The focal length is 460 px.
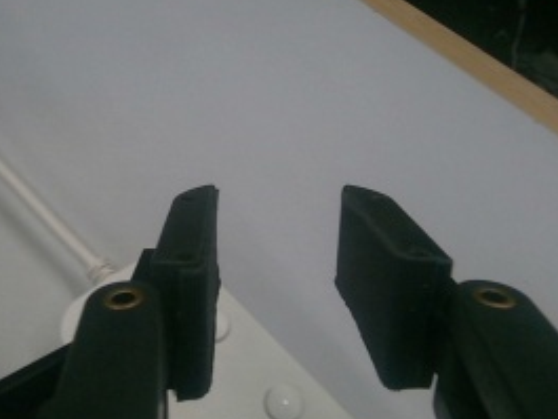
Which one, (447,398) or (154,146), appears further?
(154,146)

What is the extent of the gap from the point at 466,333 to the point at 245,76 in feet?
1.10

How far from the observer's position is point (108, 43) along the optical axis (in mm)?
364

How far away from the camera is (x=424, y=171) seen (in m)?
0.34

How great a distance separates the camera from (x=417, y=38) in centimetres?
48.4

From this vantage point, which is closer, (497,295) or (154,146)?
(497,295)

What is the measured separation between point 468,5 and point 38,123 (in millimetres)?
2068

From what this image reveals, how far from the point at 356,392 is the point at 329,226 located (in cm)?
10.0

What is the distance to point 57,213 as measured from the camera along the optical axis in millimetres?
248

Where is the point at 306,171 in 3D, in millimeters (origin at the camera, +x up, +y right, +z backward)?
(26, 18, -317)

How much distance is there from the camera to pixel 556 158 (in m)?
0.39

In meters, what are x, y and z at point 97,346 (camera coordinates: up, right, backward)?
(-0.018, -0.023, -0.057)

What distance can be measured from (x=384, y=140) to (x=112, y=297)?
0.32 metres

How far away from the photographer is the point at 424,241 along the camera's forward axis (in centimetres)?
8.3

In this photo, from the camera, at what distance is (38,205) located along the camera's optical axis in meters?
0.23

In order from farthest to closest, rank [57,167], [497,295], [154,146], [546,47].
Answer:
[546,47] → [154,146] → [57,167] → [497,295]

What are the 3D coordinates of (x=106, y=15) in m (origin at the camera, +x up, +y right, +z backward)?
(0.175, -0.156, -0.392)

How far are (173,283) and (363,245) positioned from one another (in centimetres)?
3.8

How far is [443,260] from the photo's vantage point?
7.7 cm

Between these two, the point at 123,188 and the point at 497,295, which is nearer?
the point at 497,295

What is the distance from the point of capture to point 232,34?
1.363ft

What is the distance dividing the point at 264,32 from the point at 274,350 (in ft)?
1.07

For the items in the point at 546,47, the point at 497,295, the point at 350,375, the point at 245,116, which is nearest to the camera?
the point at 497,295
